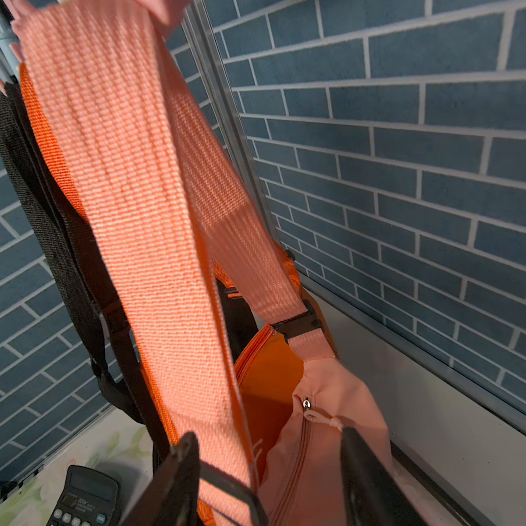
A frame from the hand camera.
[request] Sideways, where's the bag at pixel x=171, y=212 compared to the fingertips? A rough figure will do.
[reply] 0.03 m to the left, roughly.
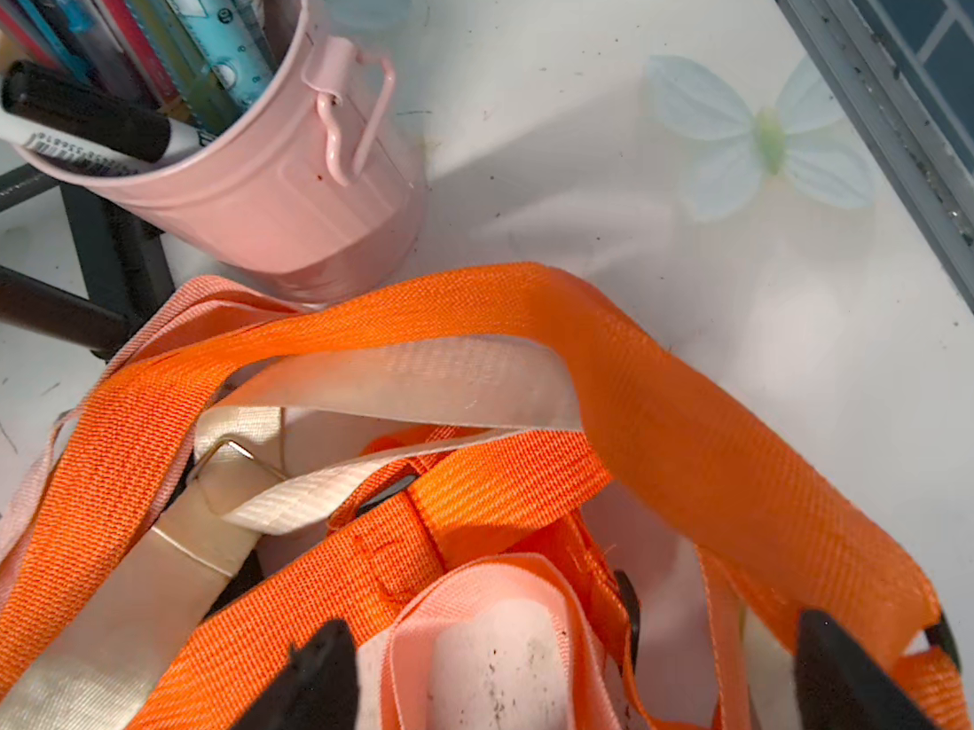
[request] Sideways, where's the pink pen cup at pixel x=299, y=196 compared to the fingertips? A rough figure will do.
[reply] 0.09 m to the left, roughly.
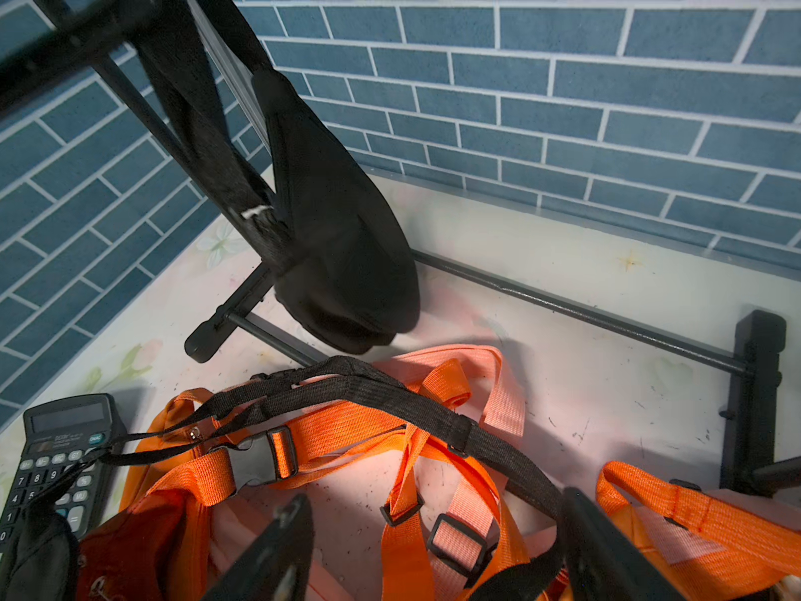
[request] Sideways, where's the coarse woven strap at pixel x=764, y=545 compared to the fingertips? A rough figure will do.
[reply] 0.22 m to the right, roughly.
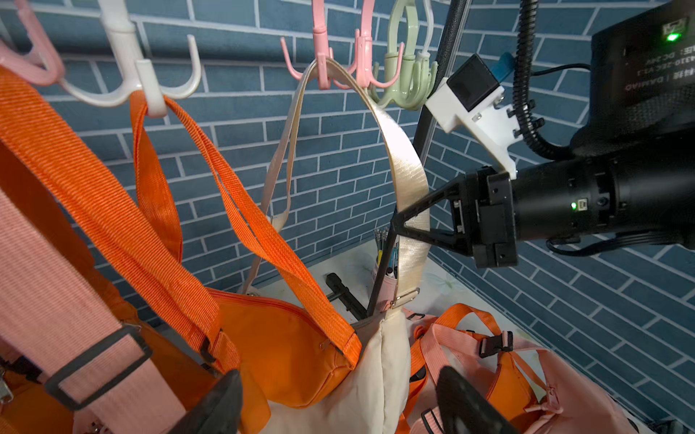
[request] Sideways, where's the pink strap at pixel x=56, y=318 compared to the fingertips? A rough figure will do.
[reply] 0.17 m to the left, roughly.
